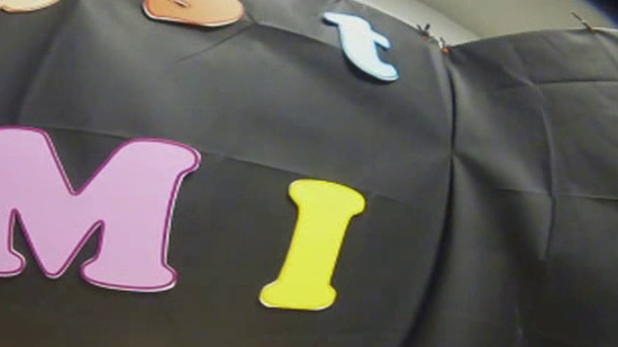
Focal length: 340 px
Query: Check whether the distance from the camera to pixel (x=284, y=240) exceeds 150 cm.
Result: no
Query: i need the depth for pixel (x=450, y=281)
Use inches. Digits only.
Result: 31.2
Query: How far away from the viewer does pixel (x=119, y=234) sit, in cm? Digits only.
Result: 45.7
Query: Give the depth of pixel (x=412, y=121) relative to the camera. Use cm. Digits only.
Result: 80.7
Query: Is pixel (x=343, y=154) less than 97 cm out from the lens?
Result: yes
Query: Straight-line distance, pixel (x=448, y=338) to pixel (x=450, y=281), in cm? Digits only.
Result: 17.0
